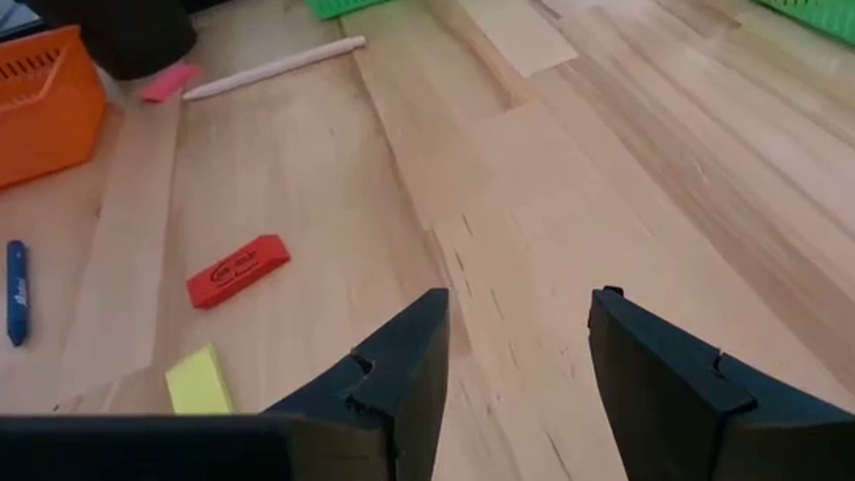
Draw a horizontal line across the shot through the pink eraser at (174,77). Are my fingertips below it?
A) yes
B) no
A
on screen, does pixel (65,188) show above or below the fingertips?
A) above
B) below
A
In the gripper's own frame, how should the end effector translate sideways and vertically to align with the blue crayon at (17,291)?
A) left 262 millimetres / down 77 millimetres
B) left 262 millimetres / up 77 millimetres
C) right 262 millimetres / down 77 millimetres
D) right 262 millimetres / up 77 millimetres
A
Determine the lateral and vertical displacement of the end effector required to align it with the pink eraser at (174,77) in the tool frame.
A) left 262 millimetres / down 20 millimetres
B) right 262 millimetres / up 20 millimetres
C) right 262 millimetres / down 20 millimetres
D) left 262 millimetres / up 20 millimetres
D
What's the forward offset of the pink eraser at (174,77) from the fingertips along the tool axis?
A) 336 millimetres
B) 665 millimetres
A
